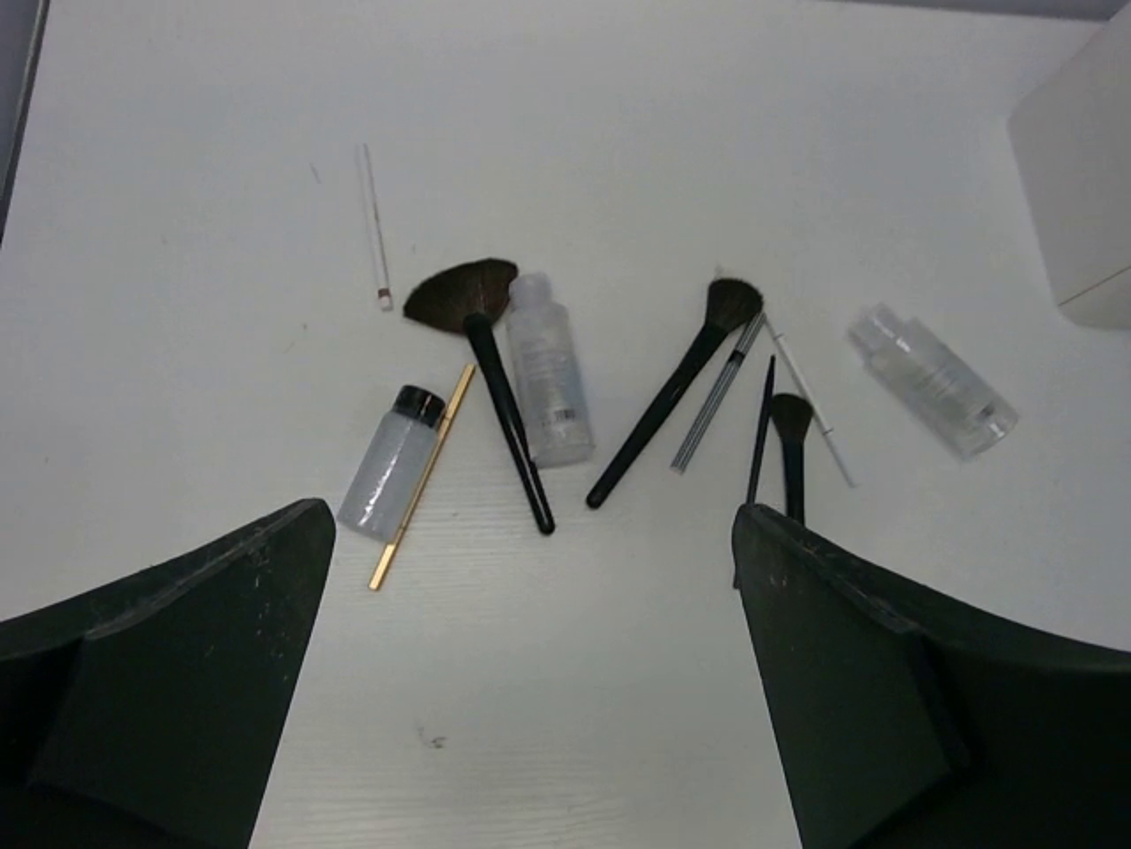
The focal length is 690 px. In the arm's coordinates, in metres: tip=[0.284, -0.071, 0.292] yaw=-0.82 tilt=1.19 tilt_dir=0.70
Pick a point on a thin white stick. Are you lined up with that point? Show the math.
Thin white stick: pixel (382, 290)
Spot straight below the gripper: (494, 600)
Gap right in the image ≈ -0.081 m
Gap up in the image ≈ 0.197 m
Image right, in the arm's axes = (cos(yaw), sin(yaw)) = (cos(-0.82), sin(-0.82)) = (0.682, -0.731)
Image up, in the arm's axes = (-sin(yaw), cos(yaw)) = (0.731, 0.682)
Move = gap right × image right + gap up × image up = -0.081 × (0.682, -0.731) + 0.197 × (0.731, 0.682) = (0.089, 0.194) m
Target = tip + move = (0.284, -0.071) + (0.089, 0.194) = (0.373, 0.123) m
Length of the move = √(0.089² + 0.194²) = 0.213 m
Lined up (within 0.02 m)? 0.213 ≥ 0.02, so no
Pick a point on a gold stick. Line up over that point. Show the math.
Gold stick: pixel (469, 370)
Spot straight below the gripper: (494, 600)
Gap right in the image ≈ -0.022 m
Gap up in the image ≈ 0.144 m
Image right, in the arm's axes = (cos(yaw), sin(yaw)) = (cos(-0.82), sin(-0.82)) = (0.682, -0.731)
Image up, in the arm's axes = (-sin(yaw), cos(yaw)) = (0.731, 0.682)
Move = gap right × image right + gap up × image up = -0.022 × (0.682, -0.731) + 0.144 × (0.731, 0.682) = (0.090, 0.114) m
Target = tip + move = (0.284, -0.071) + (0.090, 0.114) = (0.374, 0.043) m
Length of the move = √(0.090² + 0.114²) = 0.145 m
Lined up before the move (within 0.02 m)? 0.145 ≥ 0.02, so no
